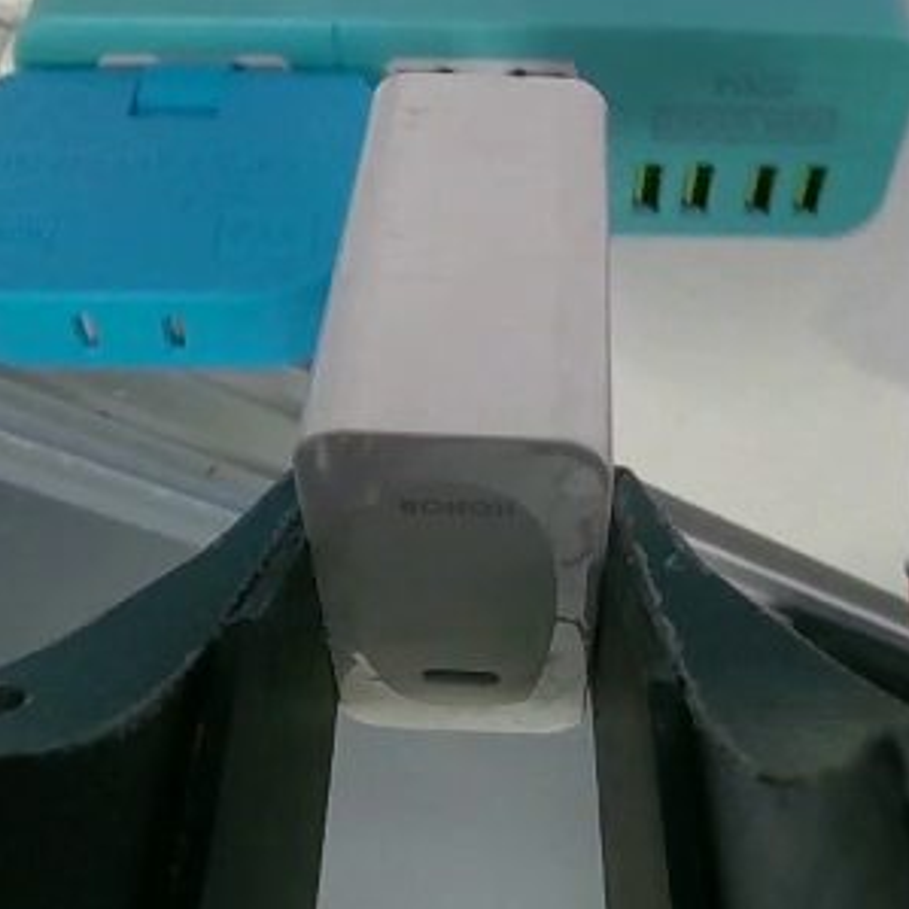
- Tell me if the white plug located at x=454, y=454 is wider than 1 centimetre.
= yes
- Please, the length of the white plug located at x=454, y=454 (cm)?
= 7.4
